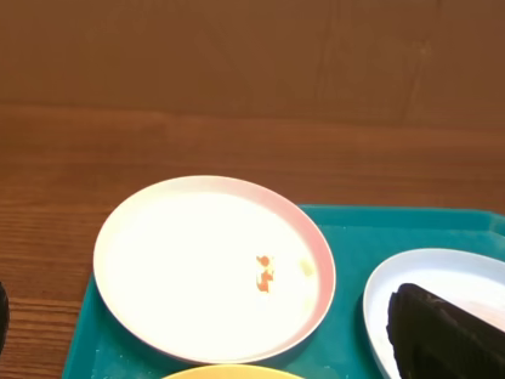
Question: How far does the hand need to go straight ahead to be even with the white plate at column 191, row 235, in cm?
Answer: 21.6

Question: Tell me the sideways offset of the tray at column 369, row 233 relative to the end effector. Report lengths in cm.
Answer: right by 16.6

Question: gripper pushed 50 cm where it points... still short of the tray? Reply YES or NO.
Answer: NO

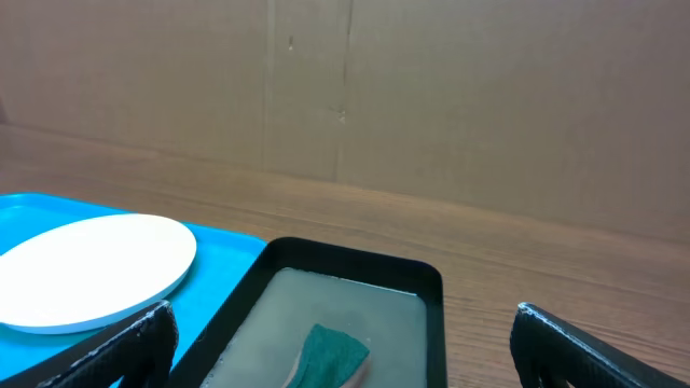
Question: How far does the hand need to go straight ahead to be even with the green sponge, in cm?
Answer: 13.0

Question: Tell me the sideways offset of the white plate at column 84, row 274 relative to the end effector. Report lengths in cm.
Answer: left by 27.0

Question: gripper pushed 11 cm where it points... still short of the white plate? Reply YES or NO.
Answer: YES

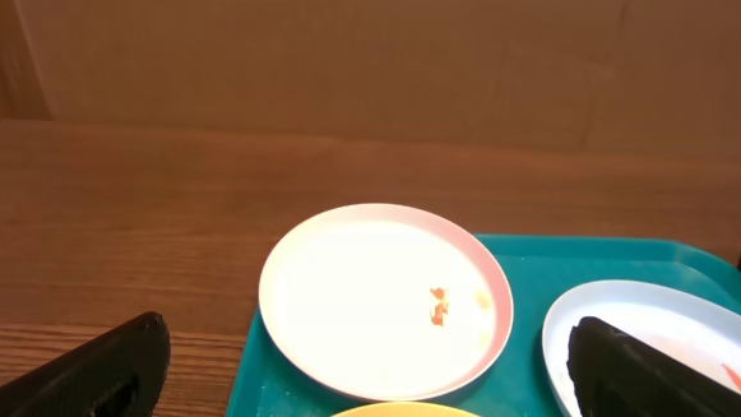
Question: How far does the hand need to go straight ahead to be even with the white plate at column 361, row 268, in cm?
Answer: 21.3

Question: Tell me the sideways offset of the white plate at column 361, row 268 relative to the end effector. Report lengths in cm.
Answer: left by 0.7

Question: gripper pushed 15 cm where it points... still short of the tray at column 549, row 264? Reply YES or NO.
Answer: YES

